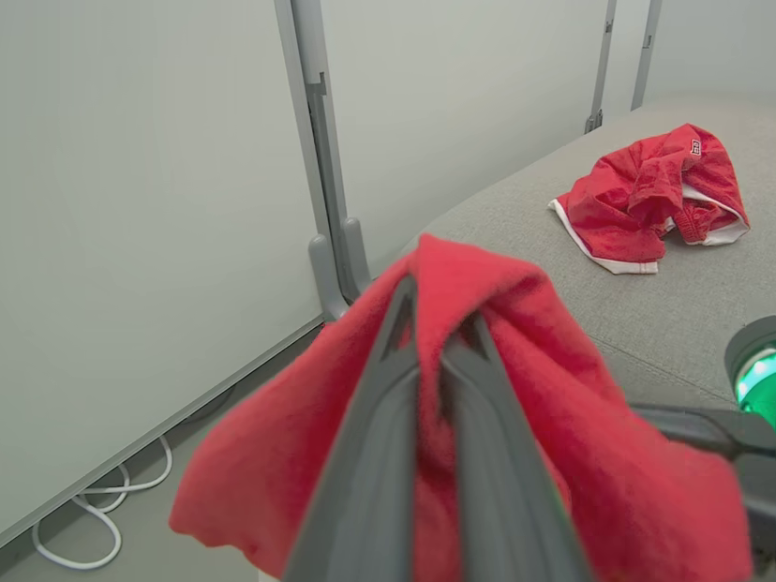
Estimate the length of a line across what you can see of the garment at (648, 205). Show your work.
True span: about 18.0 cm
Edges: (571, 236), (734, 172)
Apparent span = sqrt((734 - 571)^2 + (236 - 172)^2) = 175 px
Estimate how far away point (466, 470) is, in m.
0.064
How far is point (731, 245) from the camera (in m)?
0.498
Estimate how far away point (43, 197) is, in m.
0.478
